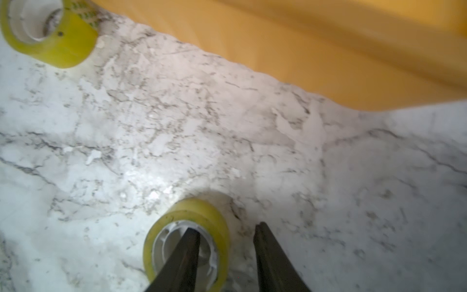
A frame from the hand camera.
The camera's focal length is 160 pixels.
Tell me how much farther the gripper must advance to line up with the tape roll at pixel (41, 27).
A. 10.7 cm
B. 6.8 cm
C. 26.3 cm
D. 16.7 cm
B.

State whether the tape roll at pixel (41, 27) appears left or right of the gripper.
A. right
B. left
B.

